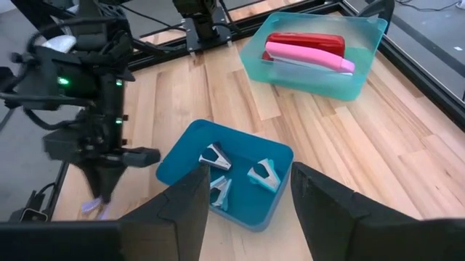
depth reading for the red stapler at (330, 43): 0.485 m.
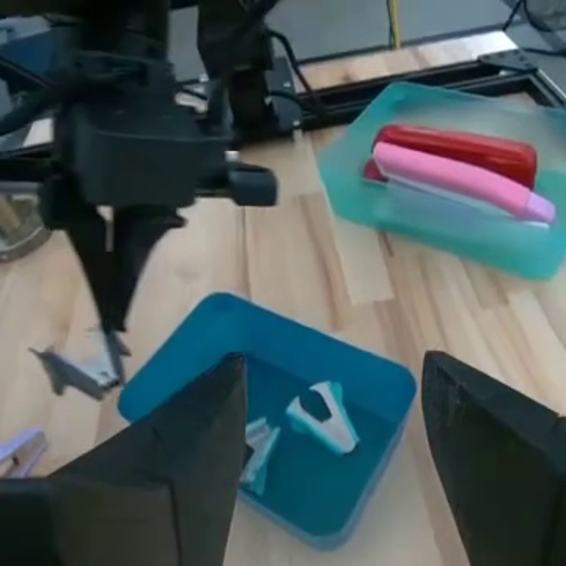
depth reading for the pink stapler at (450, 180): 0.467 m.
